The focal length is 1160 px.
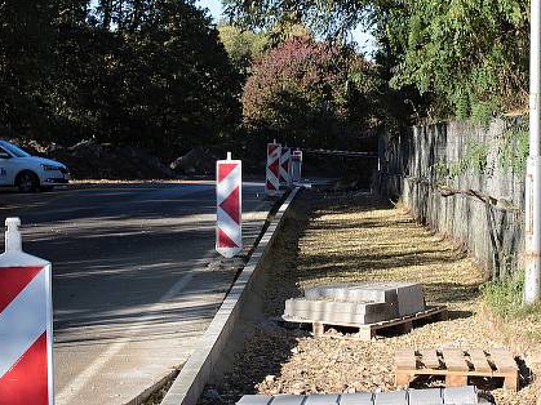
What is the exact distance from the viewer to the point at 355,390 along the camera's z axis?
8901mm

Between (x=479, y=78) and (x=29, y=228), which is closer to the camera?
(x=479, y=78)

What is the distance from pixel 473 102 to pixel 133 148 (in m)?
34.9

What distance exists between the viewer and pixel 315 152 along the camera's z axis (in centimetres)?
5110

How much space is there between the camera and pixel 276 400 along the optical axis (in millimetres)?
5521

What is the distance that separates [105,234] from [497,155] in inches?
330

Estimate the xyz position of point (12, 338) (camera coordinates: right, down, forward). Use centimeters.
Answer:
(-112, 59, 513)

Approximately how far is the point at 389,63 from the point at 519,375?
21.7 m

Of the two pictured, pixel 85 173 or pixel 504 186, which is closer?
pixel 504 186

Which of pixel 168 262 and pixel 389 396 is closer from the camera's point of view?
pixel 389 396

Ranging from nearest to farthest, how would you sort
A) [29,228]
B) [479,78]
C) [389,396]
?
[389,396] → [479,78] → [29,228]

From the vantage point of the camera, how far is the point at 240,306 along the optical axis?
12.2 metres

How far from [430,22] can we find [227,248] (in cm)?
440

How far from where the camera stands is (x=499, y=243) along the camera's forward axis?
13768 mm

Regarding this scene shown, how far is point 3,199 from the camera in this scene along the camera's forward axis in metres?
30.9

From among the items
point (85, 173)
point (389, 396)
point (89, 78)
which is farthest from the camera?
point (89, 78)

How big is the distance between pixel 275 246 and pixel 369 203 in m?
13.9

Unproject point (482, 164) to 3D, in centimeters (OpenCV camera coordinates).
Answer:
(268, -48, 1464)

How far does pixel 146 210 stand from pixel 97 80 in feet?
100

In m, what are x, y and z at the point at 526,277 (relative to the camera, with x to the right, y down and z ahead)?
(2.52, 0.74, 11.34)

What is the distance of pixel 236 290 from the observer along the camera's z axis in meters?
12.5

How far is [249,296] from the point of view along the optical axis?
13.3 meters

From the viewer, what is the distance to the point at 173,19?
5768 cm
